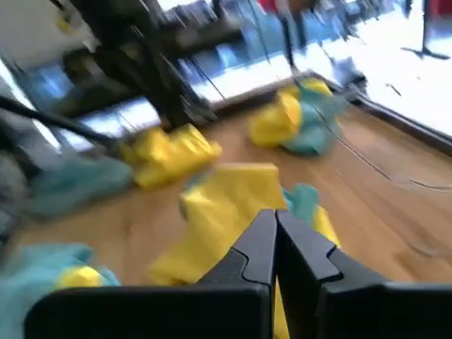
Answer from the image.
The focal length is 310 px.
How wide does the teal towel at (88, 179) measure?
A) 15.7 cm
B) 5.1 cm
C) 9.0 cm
C
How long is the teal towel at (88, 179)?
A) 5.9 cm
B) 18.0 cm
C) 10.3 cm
B
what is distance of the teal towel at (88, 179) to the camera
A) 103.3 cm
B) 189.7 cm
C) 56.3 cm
C
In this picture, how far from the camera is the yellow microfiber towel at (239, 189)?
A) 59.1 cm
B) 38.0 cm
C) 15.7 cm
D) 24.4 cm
B
